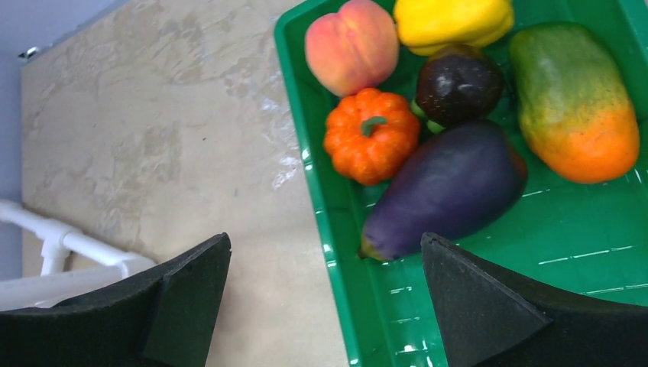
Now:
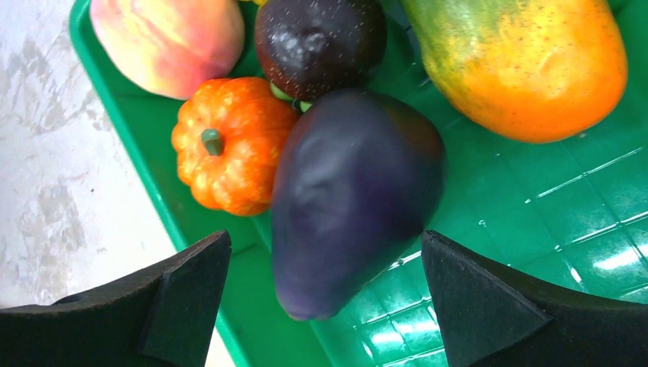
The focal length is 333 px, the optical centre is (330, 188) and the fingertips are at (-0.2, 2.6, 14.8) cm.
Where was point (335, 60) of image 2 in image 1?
[476, 103]
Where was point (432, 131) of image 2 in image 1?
[519, 158]
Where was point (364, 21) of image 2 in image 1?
[498, 86]
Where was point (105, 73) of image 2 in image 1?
[294, 63]
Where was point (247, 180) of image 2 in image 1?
[384, 157]
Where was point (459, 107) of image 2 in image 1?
[536, 149]
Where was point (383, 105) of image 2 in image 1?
[502, 136]
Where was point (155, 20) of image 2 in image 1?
[360, 46]
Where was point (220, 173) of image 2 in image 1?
[366, 147]
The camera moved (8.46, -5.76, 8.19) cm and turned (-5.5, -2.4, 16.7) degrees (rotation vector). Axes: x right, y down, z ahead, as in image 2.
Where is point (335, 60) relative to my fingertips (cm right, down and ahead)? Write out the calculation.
In image 1: (476, 103)
Lens distortion: small
Without the rotation = (476, 103) rotated by (5.5, 2.4, -16.7) degrees = (461, 23)
Parallax in x = 461 - 335 = 126 px
Pixels from centre = 461 - 330 = 131 px
Depth = (focal length * move right - pixels from centre * move ahead) / parallax = (333 * 8.46 - 131 * 8.19) / 126 = (2817.18 - 1072.89) / 126 = 1744.29 / 126 = 13.8 cm
Right of the camera = (x - centre x) * depth / focal length = (335 - 330) * 13.8 / 333 = 0.2 cm
Down from the camera = (y - centre y) * depth / focal length = (60 - 188) * 13.8 / 333 = -5.3 cm
From the fingertips = (right, down, depth) - fingertips = (0.2, -5.3, 13.8) - (-0.2, 2.6, 14.8) = (0.4, -7.9, -1.0) cm
If I closed now, would that point be between the fingertips? no
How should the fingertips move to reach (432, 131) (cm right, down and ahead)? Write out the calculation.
In image 1: (519, 158)
Lens distortion: small
Without the rotation = (519, 158) rotated by (5.5, 2.4, -16.7) degrees = (520, 67)
Parallax in x = 520 - 432 = 88 px
Pixels from centre = 520 - 330 = 190 px
Depth = (focal length * move right - pixels from centre * move ahead) / parallax = (333 * 8.46 - 190 * 8.19) / 88 = (2817.18 - 1556.1) / 88 = 1261.08 / 88 = 14.3 cm
Right of the camera = (x - centre x) * depth / focal length = (432 - 330) * 14.3 / 333 = 4.4 cm
Down from the camera = (y - centre y) * depth / focal length = (131 - 188) * 14.3 / 333 = -2.4 cm
From the fingertips = (right, down, depth) - fingertips = (4.4, -2.4, 14.3) - (-0.2, 2.6, 14.8) = (4.6, -5.0, -0.5) cm
If I closed now, would that point be between the fingertips? no
